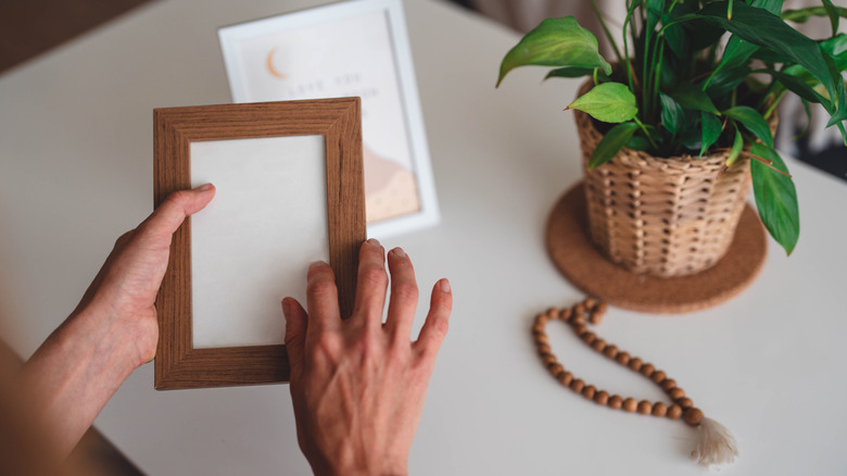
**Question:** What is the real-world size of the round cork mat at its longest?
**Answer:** Maybe 18.7 centimetres.

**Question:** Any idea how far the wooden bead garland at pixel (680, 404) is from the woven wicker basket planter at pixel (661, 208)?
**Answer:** roughly 16.2 centimetres

